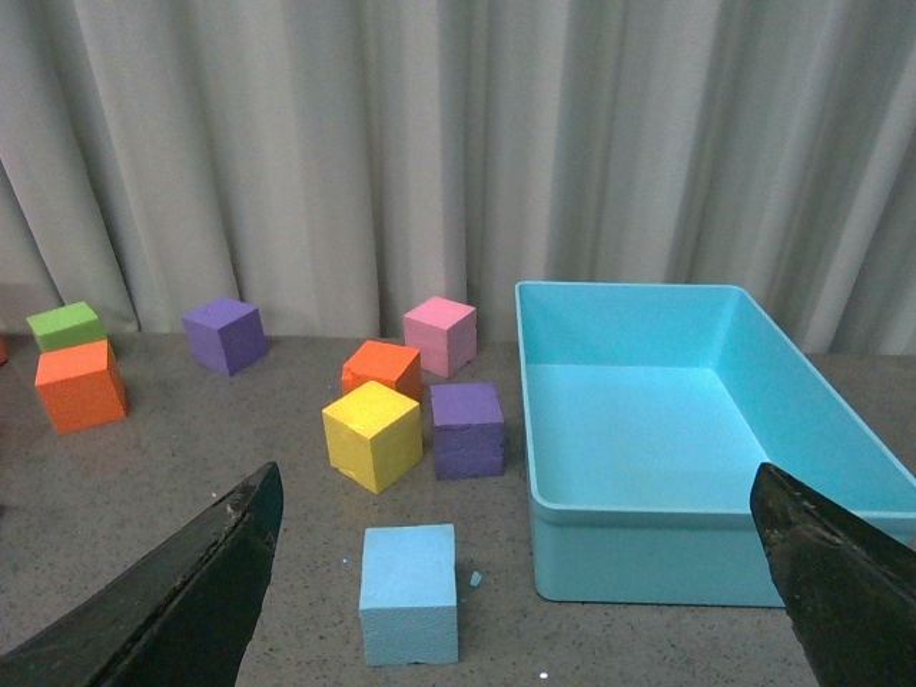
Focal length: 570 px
how much further does the gripper need to advance to be level with the blue block near (408, 597)
Answer: 0.139 m
to reach the blue block near (408, 597) do the jaws go right?
Answer: no
Which direction along the image's vertical axis must the gripper shift to point at the blue block near (408, 597)?
Answer: down
